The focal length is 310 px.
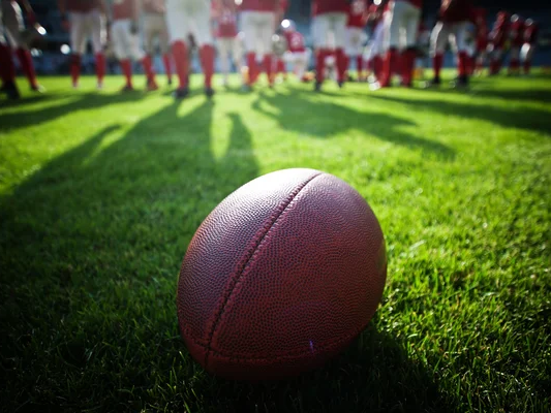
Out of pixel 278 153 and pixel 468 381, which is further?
pixel 278 153

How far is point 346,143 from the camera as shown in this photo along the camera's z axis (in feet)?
11.0

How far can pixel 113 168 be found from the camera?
2777 mm

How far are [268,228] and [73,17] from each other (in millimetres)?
9927

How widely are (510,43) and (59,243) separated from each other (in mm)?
22720

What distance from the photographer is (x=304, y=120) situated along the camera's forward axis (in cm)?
456

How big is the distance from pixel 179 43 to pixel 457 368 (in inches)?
270

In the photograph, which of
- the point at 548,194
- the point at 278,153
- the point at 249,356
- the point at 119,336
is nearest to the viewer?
the point at 249,356

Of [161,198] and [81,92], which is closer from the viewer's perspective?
[161,198]

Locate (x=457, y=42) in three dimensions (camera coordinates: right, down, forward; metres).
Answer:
(4.41, -3.97, 7.55)

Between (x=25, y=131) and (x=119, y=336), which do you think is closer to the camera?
(x=119, y=336)

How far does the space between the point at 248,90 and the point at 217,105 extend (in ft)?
11.5

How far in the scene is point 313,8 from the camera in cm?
818

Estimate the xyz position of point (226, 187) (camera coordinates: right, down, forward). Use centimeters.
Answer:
(-36, -14, 236)

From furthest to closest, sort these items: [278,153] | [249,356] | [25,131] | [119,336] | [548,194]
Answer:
[25,131], [278,153], [548,194], [119,336], [249,356]

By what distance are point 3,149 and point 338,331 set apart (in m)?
3.91

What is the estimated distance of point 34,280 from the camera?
1.48 meters

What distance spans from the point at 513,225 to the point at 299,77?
14.6 m

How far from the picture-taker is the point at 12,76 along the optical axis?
6597 mm

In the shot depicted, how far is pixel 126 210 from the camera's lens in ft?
6.90

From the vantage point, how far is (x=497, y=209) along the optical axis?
6.54ft

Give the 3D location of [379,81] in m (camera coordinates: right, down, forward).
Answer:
(3.27, -3.93, 9.77)

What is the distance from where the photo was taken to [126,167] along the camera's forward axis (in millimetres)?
2772
